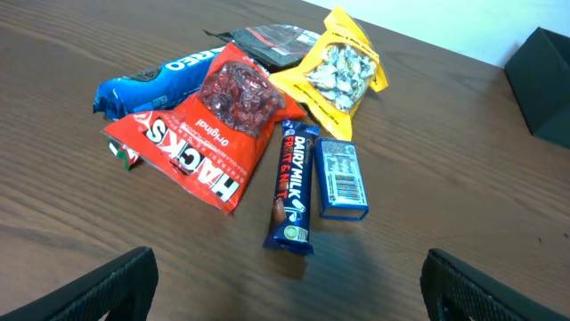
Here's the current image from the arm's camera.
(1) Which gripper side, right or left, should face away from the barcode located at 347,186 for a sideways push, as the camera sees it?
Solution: left
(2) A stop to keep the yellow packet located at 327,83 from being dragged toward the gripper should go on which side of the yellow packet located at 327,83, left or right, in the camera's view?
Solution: left
